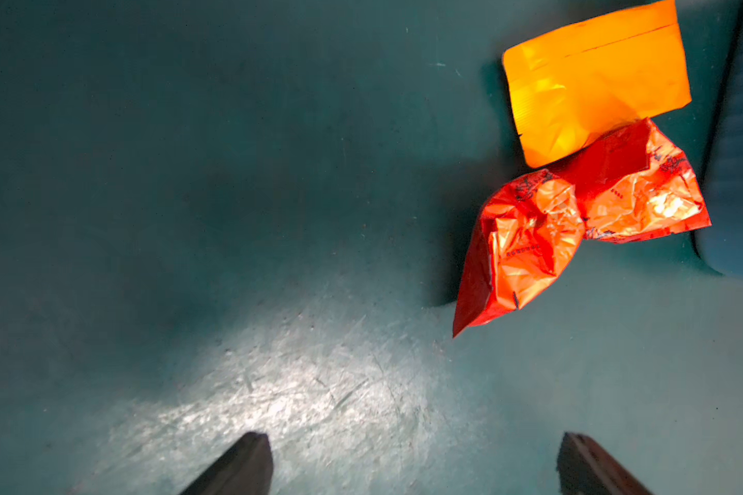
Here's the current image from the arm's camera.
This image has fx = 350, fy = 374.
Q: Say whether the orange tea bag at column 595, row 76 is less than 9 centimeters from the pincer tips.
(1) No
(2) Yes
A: 1
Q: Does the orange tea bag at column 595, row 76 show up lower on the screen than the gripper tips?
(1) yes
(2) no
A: 2
